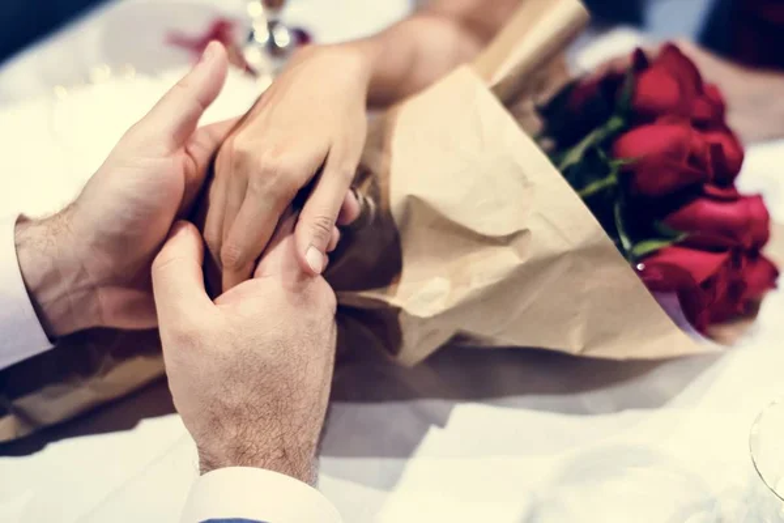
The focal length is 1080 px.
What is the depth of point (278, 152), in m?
0.633
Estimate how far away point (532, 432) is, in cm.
67.5
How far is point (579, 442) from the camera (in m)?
0.670
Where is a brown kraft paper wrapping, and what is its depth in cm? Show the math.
Pixel: (485, 245)
Opposite edges: (367, 156), (715, 349)
Span in the image = √((715 − 367)² + (349 − 156)²) = 398 px
Physical span ≈ 24.1 cm
Depth = focal length × physical span / span in the image = 1080 × 24.1 / 398 = 65.4 cm
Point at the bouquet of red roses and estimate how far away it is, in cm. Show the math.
Pixel: (667, 183)
Opposite edges: (601, 73), (745, 311)
Span in the image = √((745 − 601)² + (311 − 73)²) = 278 px
Physical span ≈ 17.2 cm
Depth = focal length × physical span / span in the image = 1080 × 17.2 / 278 = 66.8 cm
